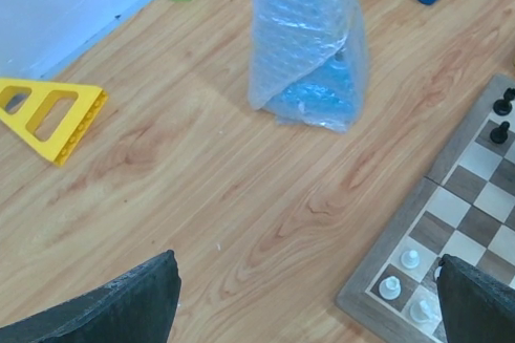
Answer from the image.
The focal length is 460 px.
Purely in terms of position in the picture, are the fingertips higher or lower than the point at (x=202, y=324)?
The fingertips are higher in the picture.
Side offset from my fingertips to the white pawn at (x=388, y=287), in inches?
My estimate is 2.5 in to the right.
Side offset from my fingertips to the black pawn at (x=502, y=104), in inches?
My estimate is 7.2 in to the right.
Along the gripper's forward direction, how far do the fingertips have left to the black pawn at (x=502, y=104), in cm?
About 27.4 cm.
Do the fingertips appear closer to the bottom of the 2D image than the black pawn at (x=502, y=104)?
Yes.
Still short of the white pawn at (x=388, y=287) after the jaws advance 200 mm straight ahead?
No
